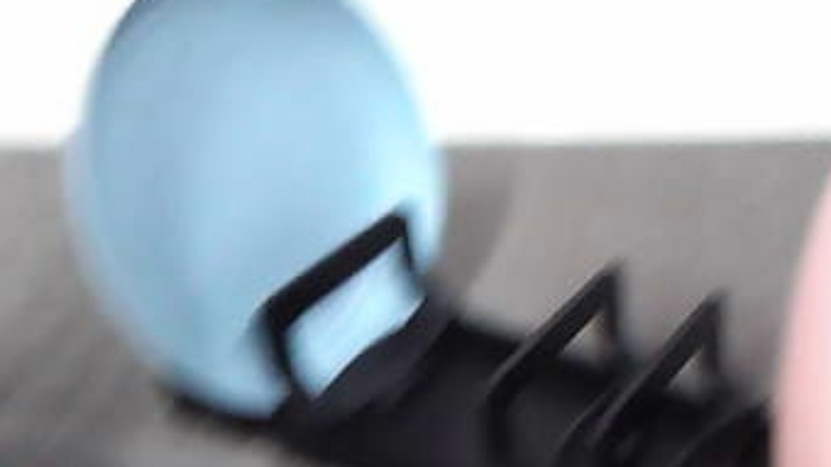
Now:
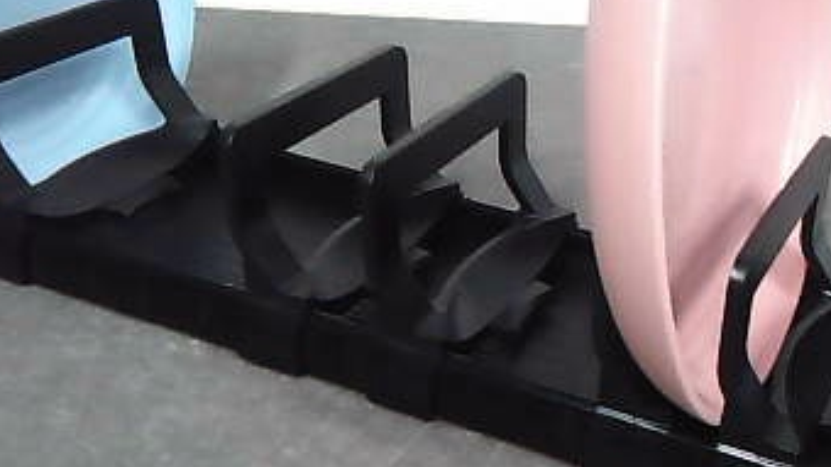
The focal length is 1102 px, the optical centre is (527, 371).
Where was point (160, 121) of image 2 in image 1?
[411, 307]
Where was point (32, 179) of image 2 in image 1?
[320, 390]
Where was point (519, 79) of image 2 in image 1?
[715, 304]
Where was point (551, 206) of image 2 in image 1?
[745, 391]
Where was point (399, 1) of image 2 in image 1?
[599, 123]
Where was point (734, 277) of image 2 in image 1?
out of view
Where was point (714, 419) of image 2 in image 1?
out of view
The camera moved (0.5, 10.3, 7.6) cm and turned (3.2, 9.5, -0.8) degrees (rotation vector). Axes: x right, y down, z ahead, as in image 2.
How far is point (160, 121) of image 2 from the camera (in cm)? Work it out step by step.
In image 1: (411, 307)
Lens distortion: small
Corrected for the turn = (411, 307) rotated by (-3.2, -9.5, 0.8) degrees = (222, 365)
Disparity in y = 365 - 121 = 244 px
Pixels from centre = 365 - 371 = -6 px
Depth = (focal length · move down - pixels from centre · move ahead) / disparity = (1102 · 10.3 - (-6) · 7.6) / 244 = (11350.6 - (-45.6)) / 244 = 11396.2 / 244 = 46.7 cm
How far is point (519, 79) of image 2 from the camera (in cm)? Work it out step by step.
In image 1: (715, 304)
Lens distortion: small
Corrected for the turn = (715, 304) rotated by (-3.2, -9.5, 0.8) degrees = (531, 368)
Disparity in y = 368 - 79 = 289 px
Pixels from centre = 368 - 371 = -3 px
Depth = (focal length · move down - pixels from centre · move ahead) / disparity = (1102 · 10.3 - (-3) · 7.6) / 289 = (11350.6 - (-22.8)) / 289 = 11373.4 / 289 = 39.4 cm
